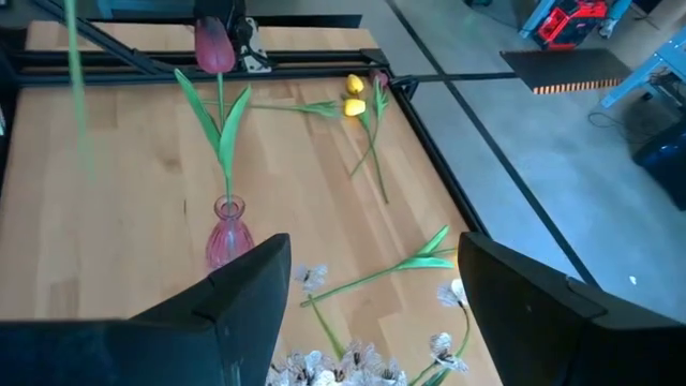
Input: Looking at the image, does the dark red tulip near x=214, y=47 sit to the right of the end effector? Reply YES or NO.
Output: NO
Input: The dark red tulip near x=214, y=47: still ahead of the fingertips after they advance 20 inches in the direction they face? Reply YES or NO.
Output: NO
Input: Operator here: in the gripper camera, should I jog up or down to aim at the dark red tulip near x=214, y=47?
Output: Seen from the hand camera, aiming at the dark red tulip near x=214, y=47 calls for a shift up.
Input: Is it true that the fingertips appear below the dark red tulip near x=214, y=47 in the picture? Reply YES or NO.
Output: YES.
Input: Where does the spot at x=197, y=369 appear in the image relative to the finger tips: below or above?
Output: In the image, the spot at x=197, y=369 is below the finger tips.
